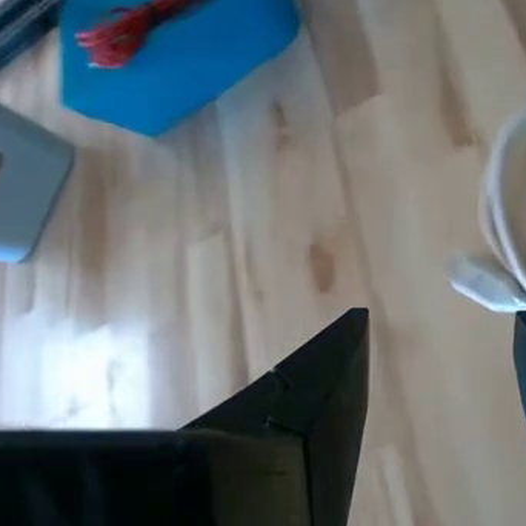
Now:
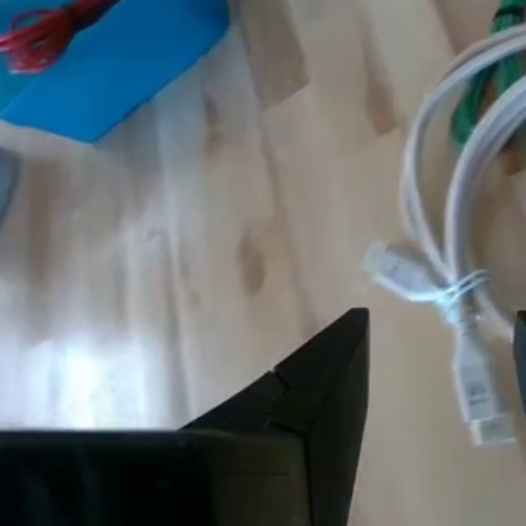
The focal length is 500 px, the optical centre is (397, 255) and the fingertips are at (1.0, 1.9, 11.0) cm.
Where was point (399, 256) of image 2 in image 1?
[479, 267]
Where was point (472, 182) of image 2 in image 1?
out of view
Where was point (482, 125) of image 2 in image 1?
out of view
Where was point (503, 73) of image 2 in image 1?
out of view
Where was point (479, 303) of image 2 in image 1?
out of view
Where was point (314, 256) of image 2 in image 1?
[388, 261]
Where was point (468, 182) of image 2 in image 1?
out of view
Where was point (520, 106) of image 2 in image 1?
out of view
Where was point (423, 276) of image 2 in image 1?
[505, 288]
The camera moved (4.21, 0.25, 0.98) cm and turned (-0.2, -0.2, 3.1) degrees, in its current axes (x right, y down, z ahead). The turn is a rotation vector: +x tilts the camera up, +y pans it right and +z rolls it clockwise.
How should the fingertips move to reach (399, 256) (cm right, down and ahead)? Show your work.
Same point in image 1: (479, 267)
Lens distortion: small
Without the rotation = (479, 267) rotated by (0.2, 0.2, -3.1) degrees = (481, 261)
Disparity in x = 481 - 399 = 82 px
Pixels from centre = 481 - 397 = 84 px
Depth = (focal length * move right - pixels from centre * move ahead) / disparity = (500 * 4.21 - 84 * 0.98) / 82 = (2105 - 82.32) / 82 = 2022.68 / 82 = 24.7 cm
Right of the camera = (x - centre x) * depth / focal length = (399 - 397) * 24.7 / 500 = 0.1 cm
Down from the camera = (y - centre y) * depth / focal length = (256 - 255) * 24.7 / 500 = 0.0 cm
Offset = (right, down, depth) - fingertips = (0.1, 0.0, 24.7) - (1.0, 1.9, 11.0) = (-0.9, -1.9, 13.7) cm
Between the fingers? no
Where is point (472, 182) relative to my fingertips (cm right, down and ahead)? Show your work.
Same point in image 1: out of view, so can't triangulate
Estimated depth ~ 22.7 cm
Right of the camera = (x - centre x) * depth / focal length = (472 - 397) * 22.7 / 500 = 3.4 cm
Down from the camera = (y - centre y) * depth / focal length = (182 - 255) * 22.7 / 500 = -3.3 cm
Offset = (right, down, depth) - fingertips = (3.4, -3.3, 22.7) - (1.0, 1.9, 11.0) = (2.4, -5.2, 11.7) cm
Between the fingers? no
